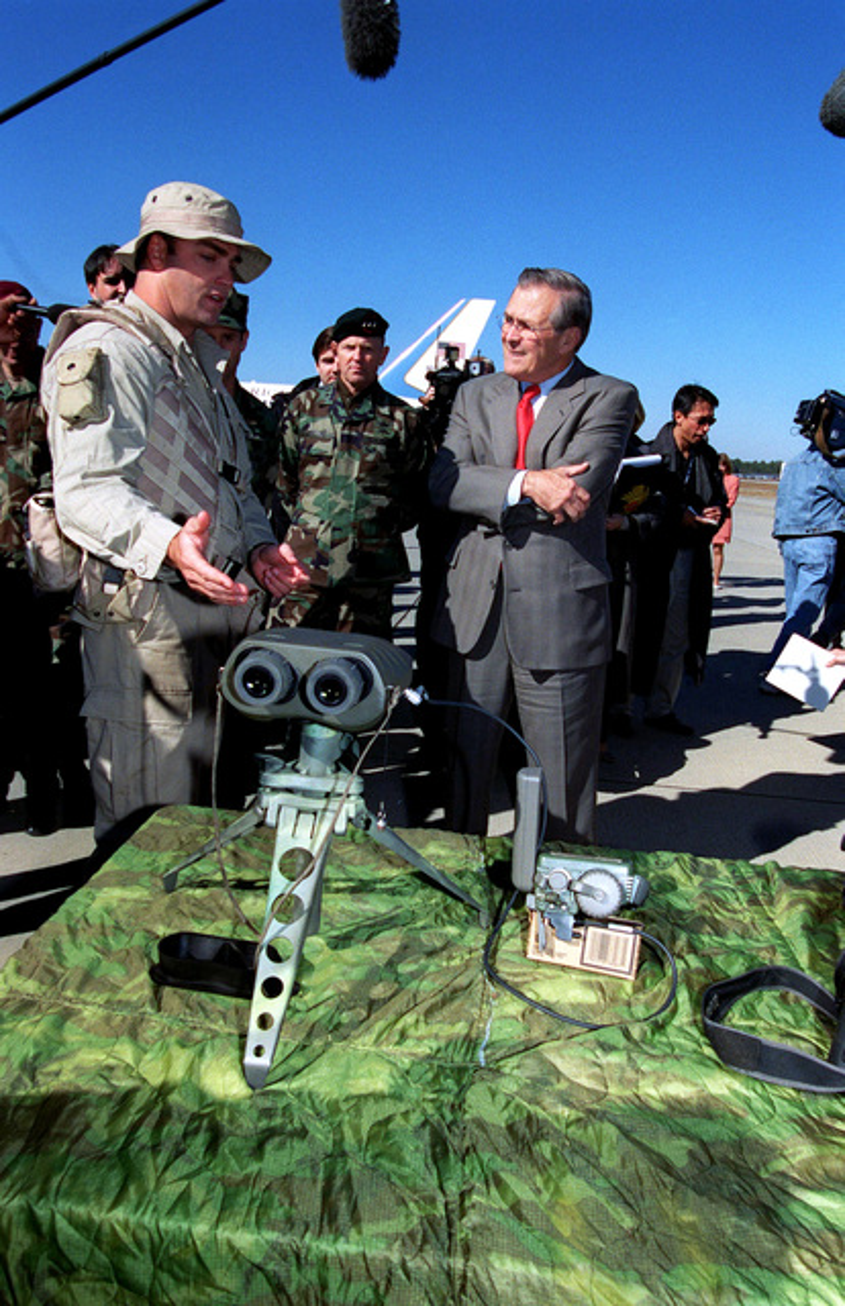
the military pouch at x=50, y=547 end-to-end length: 0.2m.
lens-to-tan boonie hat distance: 2.2m.
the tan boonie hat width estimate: 0.3m.
